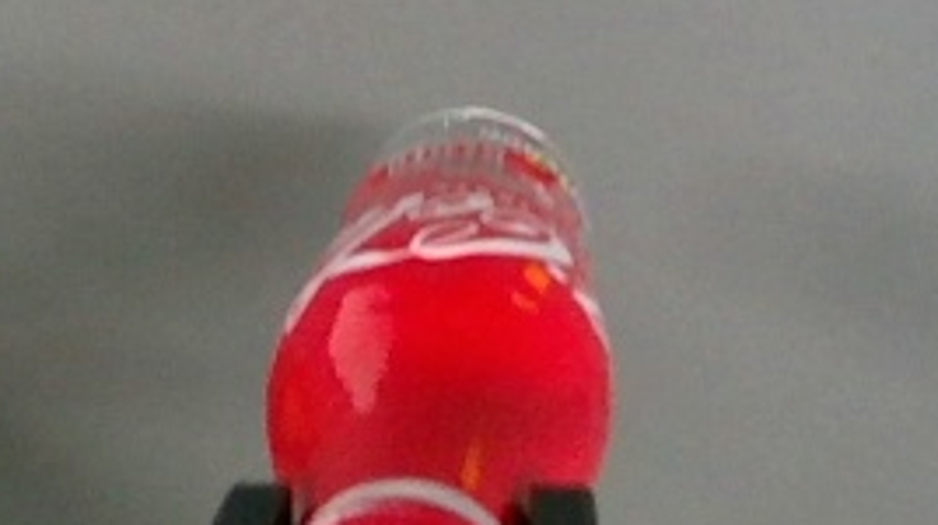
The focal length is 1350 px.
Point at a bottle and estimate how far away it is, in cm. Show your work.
Location: (432, 372)
Edges: (274, 468), (592, 482)
Span in pixels = sqrt((592 - 274)^2 + (482 - 468)^2) = 318 px
True span ≈ 4.3 cm
Distance from the camera = focal length * true span / span in pixels = 1350 * 4.3 / 318 = 18.3 cm
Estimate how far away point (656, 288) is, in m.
0.485
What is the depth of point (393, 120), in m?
0.469
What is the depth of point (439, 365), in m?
0.177
